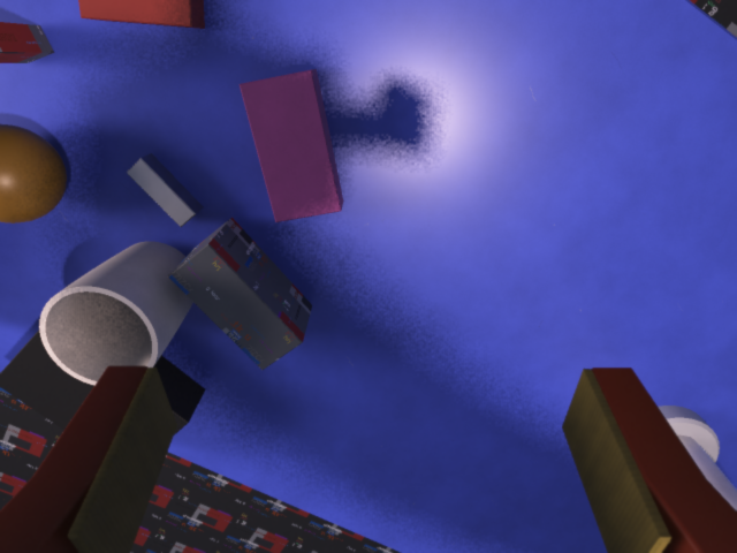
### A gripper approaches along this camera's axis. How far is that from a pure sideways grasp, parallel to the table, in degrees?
66

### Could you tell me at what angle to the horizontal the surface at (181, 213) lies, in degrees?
0

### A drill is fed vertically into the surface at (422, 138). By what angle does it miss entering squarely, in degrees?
0

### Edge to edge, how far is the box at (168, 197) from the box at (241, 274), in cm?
1.9

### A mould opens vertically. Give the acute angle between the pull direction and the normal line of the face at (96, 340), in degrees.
88

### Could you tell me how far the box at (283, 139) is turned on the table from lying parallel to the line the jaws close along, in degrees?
80

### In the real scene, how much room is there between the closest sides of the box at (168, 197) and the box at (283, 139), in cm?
5.9

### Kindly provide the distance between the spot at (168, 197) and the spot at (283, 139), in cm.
9.8

